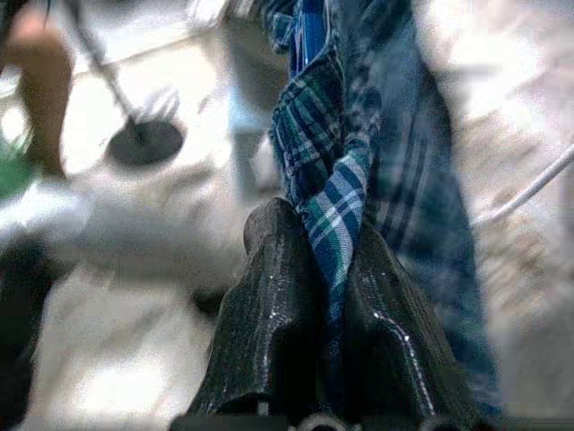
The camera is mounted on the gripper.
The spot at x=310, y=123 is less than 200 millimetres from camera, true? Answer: Yep.
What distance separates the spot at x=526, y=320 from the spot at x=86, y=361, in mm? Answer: ~1076 millimetres.
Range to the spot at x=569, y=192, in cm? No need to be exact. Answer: ~103 centimetres.
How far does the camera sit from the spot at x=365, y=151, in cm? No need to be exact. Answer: ~9 centimetres.
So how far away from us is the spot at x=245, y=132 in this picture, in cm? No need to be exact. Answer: ~94 centimetres.
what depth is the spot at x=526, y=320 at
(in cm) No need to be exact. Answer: ~86 centimetres.
